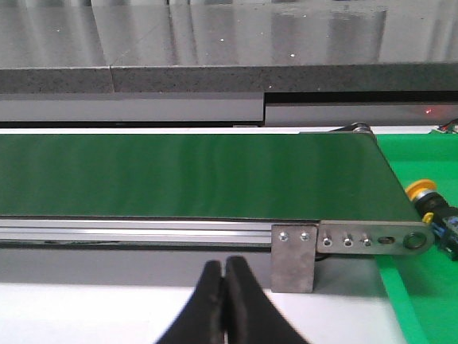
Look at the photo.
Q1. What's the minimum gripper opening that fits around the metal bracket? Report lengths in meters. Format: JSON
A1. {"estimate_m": 0.03}

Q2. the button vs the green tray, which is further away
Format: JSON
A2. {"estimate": "button"}

